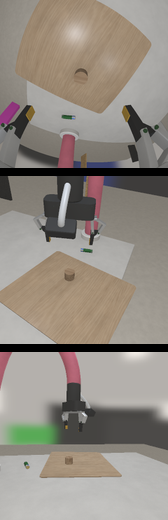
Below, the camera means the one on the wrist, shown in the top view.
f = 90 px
Q1. What left-right shift would put the TCP in line with the battery (inches)? Tell me briefly.
A1. From here, 1.9 inches left.

Q2. At what distance from the camera does the battery appear (inches)? Tell me briefly.
A2. It's about 11.4 inches away.

Q3. What's the fingertip-to-target distance if the target is the cylinder (inches)? Tell me briefly.
A3. The cylinder is 4.7 inches away.

